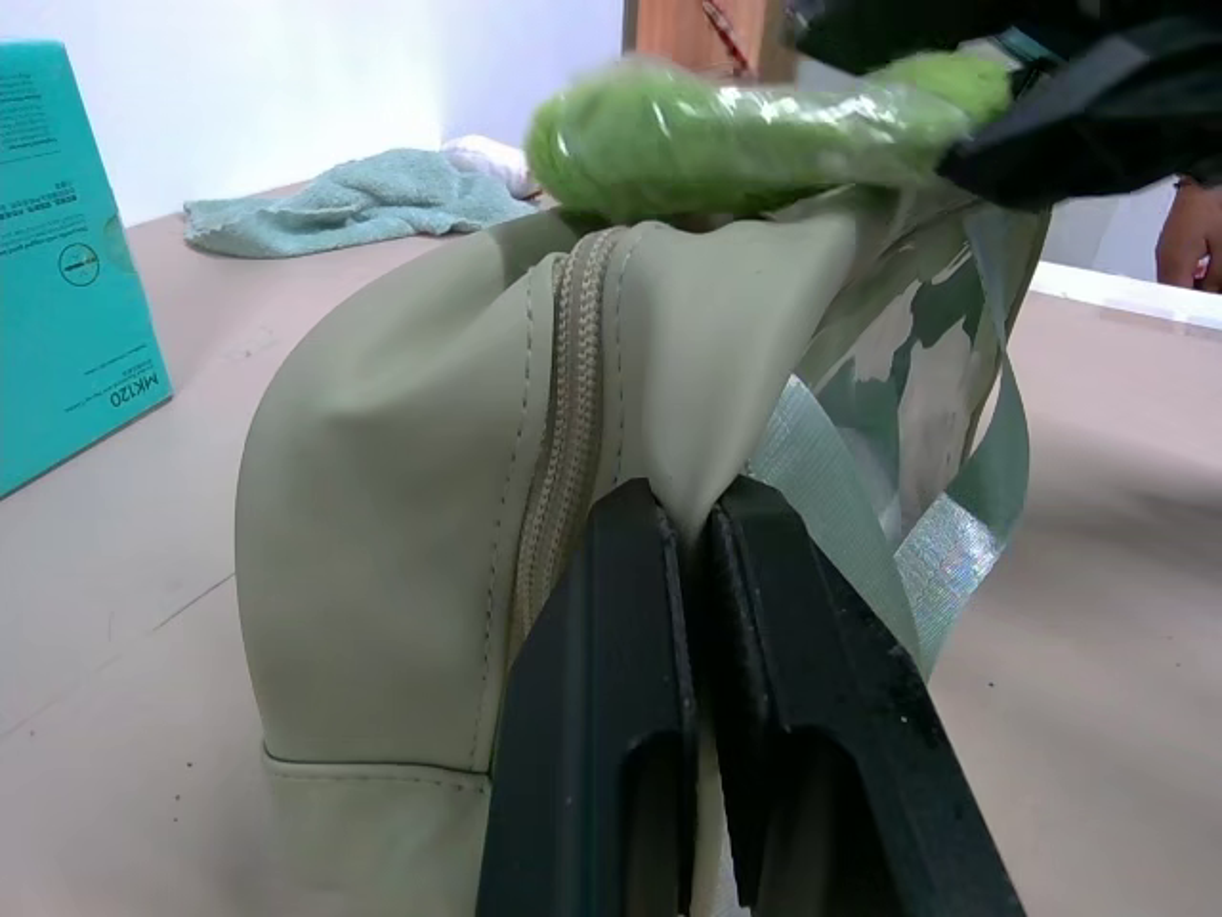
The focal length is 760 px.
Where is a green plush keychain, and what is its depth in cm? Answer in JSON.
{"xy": [642, 142], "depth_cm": 11.1}
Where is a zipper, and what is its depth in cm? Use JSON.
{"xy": [562, 488], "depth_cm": 10.6}
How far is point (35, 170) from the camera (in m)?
0.289
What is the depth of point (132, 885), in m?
0.182
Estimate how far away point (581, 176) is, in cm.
11.6
